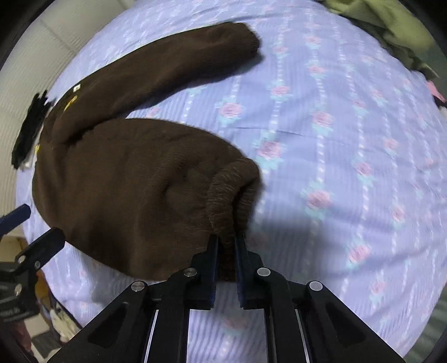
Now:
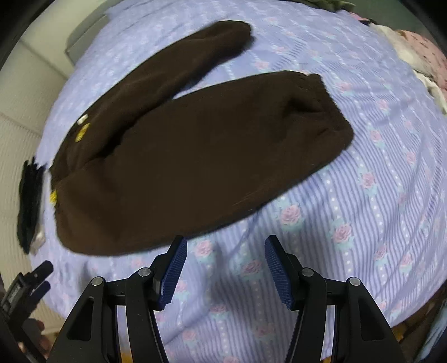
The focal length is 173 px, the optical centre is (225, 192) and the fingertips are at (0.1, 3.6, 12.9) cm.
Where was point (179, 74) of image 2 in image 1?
[139, 89]
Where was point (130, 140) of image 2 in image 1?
[83, 144]
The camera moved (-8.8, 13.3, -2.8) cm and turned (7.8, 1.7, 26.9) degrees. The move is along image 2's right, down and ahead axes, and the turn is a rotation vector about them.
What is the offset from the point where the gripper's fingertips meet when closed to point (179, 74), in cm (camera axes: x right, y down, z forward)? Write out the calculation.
In image 1: (139, 89)
Lens distortion: too large to triangulate
Depth by eye ≈ 20.7 cm
Right of the camera ≈ -7.0 cm
Down from the camera ≈ -17.7 cm
From the fingertips = (right, down, depth) - fingertips = (-7.0, -17.7, 20.7) - (0.1, 3.6, 12.9) = (-7.1, -21.3, 7.8) cm
Is that point where the fingertips would close? no
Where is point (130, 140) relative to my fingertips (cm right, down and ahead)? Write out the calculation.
In image 1: (83, 144)
Lens distortion: too large to triangulate
Depth by eye ≈ 20.5 cm
Right of the camera ≈ -13.3 cm
Down from the camera ≈ -7.3 cm
From the fingertips = (right, down, depth) - fingertips = (-13.3, -7.3, 20.5) - (0.1, 3.6, 12.9) = (-13.4, -10.9, 7.6) cm
Is that point where the fingertips would close? no
